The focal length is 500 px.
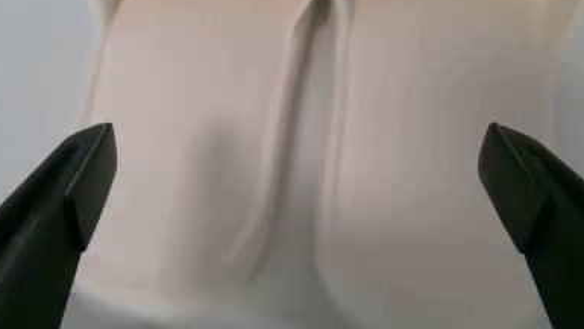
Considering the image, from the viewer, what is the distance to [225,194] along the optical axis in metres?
0.187

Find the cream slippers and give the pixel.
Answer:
(339,123)

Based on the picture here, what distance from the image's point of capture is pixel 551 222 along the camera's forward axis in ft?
0.329

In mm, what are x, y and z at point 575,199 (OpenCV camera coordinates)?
(55, 7, 98)

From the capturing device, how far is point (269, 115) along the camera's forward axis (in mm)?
208

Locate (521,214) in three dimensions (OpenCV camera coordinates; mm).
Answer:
(49, 11, 108)

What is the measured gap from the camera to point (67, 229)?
0.319 ft

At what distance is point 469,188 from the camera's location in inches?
7.61

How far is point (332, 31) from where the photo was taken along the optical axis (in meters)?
0.237

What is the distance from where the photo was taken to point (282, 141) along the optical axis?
0.204 m

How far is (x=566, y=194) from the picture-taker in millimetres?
100
